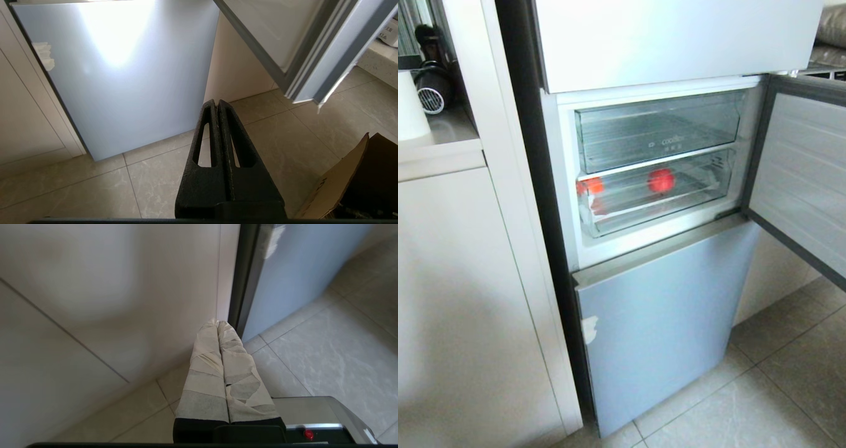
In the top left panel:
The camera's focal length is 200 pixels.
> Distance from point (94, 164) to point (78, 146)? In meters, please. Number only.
0.13
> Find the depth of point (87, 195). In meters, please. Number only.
0.97
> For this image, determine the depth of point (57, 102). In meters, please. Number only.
0.82
